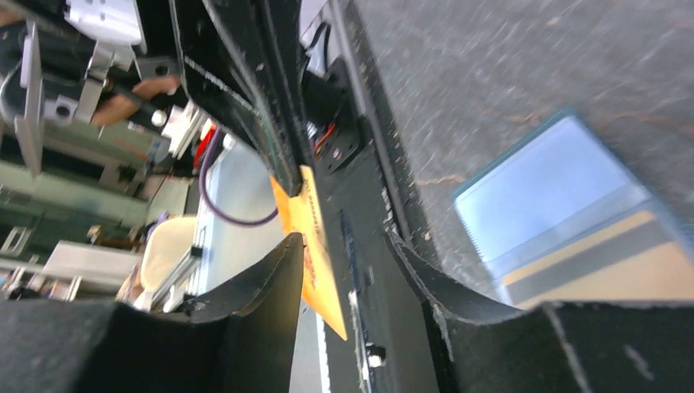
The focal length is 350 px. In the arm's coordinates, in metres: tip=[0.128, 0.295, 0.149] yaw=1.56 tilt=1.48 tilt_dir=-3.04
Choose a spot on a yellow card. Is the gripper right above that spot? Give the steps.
Yellow card: at (299, 209)
Where the gripper would land: (505, 297)
Offset right in the picture ≈ -0.014 m
Offset up in the picture ≈ 0.015 m
Picture right, in the arm's axes = (cos(yaw), sin(yaw)) = (cos(1.56), sin(1.56)) = (0.011, 1.000)
Picture up, in the arm's axes = (-sin(yaw), cos(yaw)) = (-1.000, 0.011)
Move = offset right × picture right + offset up × picture up = -0.014 × (0.011, 1.000) + 0.015 × (-1.000, 0.011) = (-0.015, -0.014) m
New position = tip + move = (0.128, 0.295) + (-0.015, -0.014) = (0.113, 0.281) m
Length of the move = √((-0.015)² + (-0.014)²) = 0.021 m
Lined up (within 0.02 m)? 0.021 ≥ 0.02, so no
